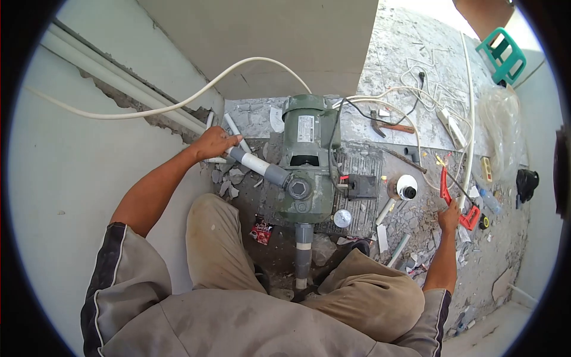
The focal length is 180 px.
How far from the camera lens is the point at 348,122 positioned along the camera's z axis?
71.5 centimetres

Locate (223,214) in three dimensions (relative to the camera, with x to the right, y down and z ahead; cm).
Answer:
(-20.4, 13.1, 53.9)

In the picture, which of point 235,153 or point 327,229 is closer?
point 235,153

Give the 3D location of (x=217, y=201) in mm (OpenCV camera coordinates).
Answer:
(-228, 95, 549)

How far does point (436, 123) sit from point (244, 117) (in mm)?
918

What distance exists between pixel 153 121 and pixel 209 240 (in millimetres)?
397

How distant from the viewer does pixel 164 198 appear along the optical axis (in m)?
0.311

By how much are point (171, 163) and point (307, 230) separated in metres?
0.386

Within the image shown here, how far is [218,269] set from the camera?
0.440 meters

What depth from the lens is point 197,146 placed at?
0.374 metres

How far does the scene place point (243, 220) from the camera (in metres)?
0.732

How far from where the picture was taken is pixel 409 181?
0.577 metres

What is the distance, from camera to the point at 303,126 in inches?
19.05

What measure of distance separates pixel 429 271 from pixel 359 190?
30.5 centimetres

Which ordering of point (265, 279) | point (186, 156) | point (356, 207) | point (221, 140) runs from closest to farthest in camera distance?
1. point (186, 156)
2. point (221, 140)
3. point (356, 207)
4. point (265, 279)

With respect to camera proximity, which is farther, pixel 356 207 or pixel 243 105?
pixel 243 105

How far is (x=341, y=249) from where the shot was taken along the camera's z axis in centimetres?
66.4

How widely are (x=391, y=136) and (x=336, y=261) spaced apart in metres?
0.563

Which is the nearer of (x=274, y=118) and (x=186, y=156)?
(x=186, y=156)

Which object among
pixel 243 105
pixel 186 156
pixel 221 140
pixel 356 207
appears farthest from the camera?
pixel 243 105

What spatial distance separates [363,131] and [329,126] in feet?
1.024

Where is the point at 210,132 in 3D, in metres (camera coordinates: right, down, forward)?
(-0.191, -0.096, 0.410)

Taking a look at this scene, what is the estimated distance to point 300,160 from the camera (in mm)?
526
